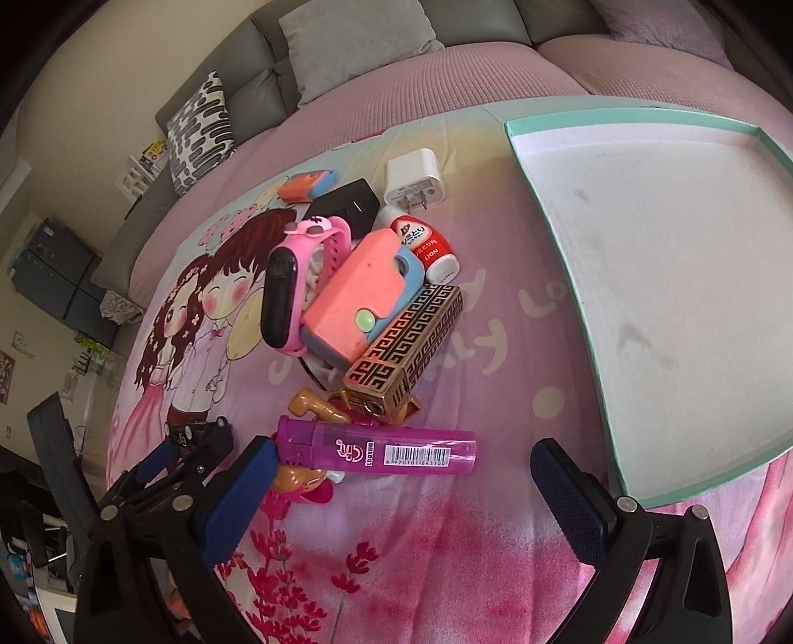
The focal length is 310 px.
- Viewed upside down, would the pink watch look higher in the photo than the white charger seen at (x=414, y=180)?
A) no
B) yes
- B
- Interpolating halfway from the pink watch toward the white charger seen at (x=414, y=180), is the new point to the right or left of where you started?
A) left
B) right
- B
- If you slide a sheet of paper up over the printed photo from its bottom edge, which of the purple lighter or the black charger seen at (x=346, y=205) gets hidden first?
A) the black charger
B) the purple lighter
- B
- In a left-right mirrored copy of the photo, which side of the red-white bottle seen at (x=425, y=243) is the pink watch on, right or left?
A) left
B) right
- B
